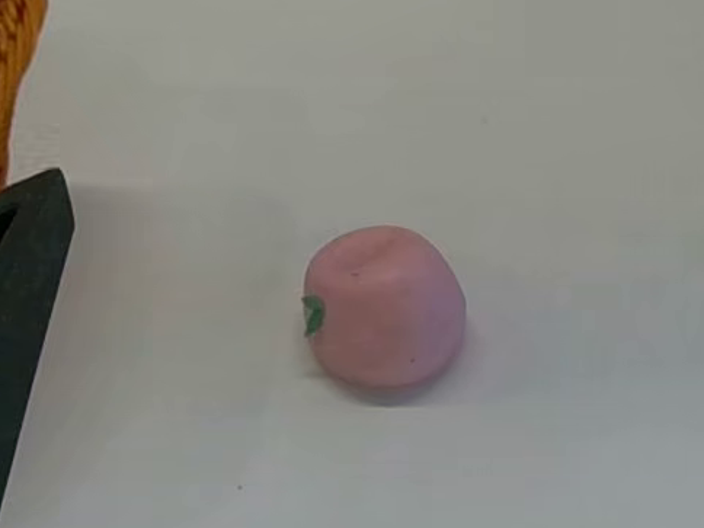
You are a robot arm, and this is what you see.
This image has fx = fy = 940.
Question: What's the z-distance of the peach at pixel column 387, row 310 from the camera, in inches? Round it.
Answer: about 13 in

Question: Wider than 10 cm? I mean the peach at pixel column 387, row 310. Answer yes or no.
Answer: no

